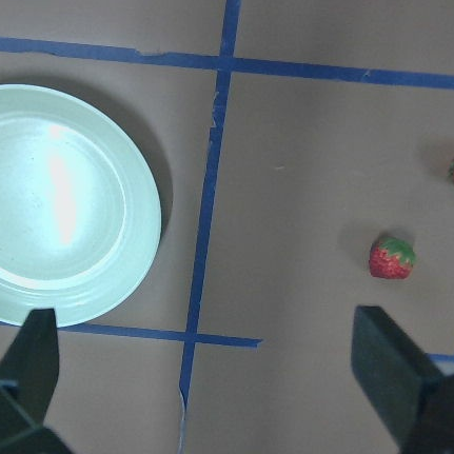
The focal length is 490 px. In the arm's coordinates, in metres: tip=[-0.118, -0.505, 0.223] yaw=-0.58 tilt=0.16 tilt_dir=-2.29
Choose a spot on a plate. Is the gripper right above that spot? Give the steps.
Plate: at (27, 196)
Going straight down, the gripper lands at: (196, 144)
Gap right in the picture ≈ -0.131 m
Gap up in the picture ≈ -0.039 m
Picture right, in the arm's axes = (cos(yaw), sin(yaw)) = (cos(-0.58), sin(-0.58)) = (0.836, -0.548)
Picture up, in the arm's axes = (-sin(yaw), cos(yaw)) = (0.548, 0.836)
Move = gap right · picture right + gap up · picture up = -0.131 · (0.836, -0.548) + (-0.039) · (0.548, 0.836) = (-0.131, 0.039) m
Goal = tip + move = (-0.118, -0.505) + (-0.131, 0.039) = (-0.249, -0.466) m
Distance to move = √((-0.131)² + 0.039²) = 0.137 m
Lined up (within 0.02 m)? 0.137 ≥ 0.02, so no
